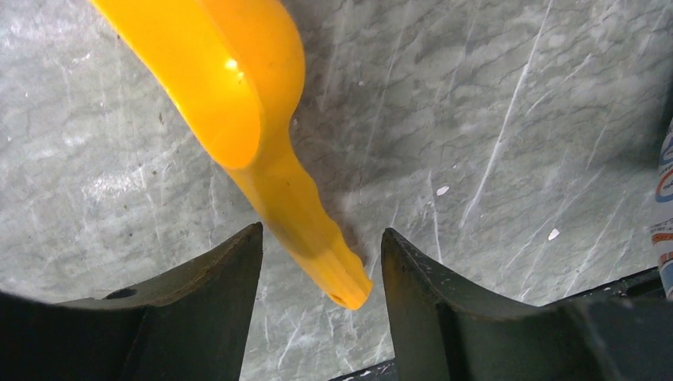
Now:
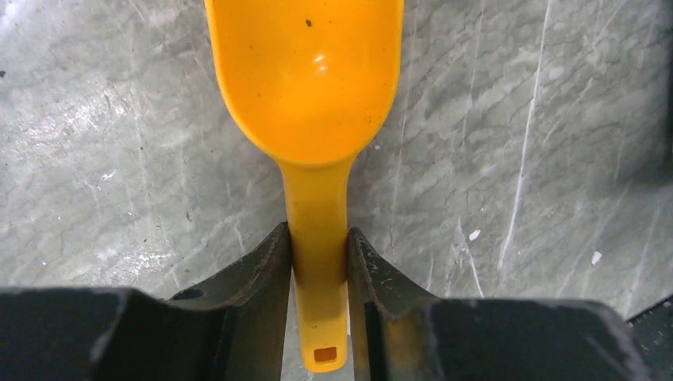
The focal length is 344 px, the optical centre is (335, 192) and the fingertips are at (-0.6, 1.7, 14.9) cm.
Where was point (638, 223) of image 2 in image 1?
[600, 209]
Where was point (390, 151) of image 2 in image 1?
[373, 90]
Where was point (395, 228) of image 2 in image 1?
[366, 169]
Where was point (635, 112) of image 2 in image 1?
[624, 98]
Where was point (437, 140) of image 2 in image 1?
[422, 88]
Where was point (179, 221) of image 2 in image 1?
[151, 121]
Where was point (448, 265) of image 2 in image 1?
[411, 215]
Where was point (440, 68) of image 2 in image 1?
[439, 12]
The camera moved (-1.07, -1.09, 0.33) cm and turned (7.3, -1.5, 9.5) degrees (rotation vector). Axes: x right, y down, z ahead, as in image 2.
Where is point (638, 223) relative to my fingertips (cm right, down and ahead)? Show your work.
Match in image 1: (600, 209)
Lens distortion: small
Without the rotation = (600, 209) rotated by (-7.3, 1.5, -9.5) degrees = (619, 208)
Parallax in x = 619 - 638 = -19 px
Pixels from centre = 619 - 335 = 284 px
Depth = (focal length · move right - pixels from centre · move ahead) / parallax = (344 · (-1.07) - 284 · 0.33) / (-19) = (-368.08 - 93.72) / (-19) = -461.8 / (-19) = 24.3 cm
Right of the camera ≈ 21.7 cm
Down from the camera ≈ 2.2 cm
From the fingertips = (right, down, depth) - fingertips = (21.7, 2.2, 24.3) - (-0.6, 1.7, 14.9) = (22.3, 0.5, 9.4) cm
Would closing now pinch that exact spot? no
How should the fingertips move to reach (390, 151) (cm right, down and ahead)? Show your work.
Match in image 1: (373, 90)
Lens distortion: small
Without the rotation = (373, 90) rotated by (-7.3, 1.5, -9.5) degrees = (367, 130)
Parallax in x = 367 - 390 = -23 px
Pixels from centre = 367 - 335 = 32 px
Depth = (focal length · move right - pixels from centre · move ahead) / parallax = (344 · (-1.07) - 32 · 0.33) / (-23) = (-368.08 - 10.56) / (-23) = -378.64 / (-23) = 16.5 cm
Right of the camera = (x - centre x) · depth / focal length = (390 - 335) · 16.5 / 344 = 2.6 cm
Down from the camera = (y - centre y) · depth / focal length = (151 - 192) · 16.5 / 344 = -2.0 cm
From the fingertips = (right, down, depth) - fingertips = (2.6, -2.0, 16.5) - (-0.6, 1.7, 14.9) = (3.2, -3.7, 1.6) cm
Would closing now pinch that exact spot? no
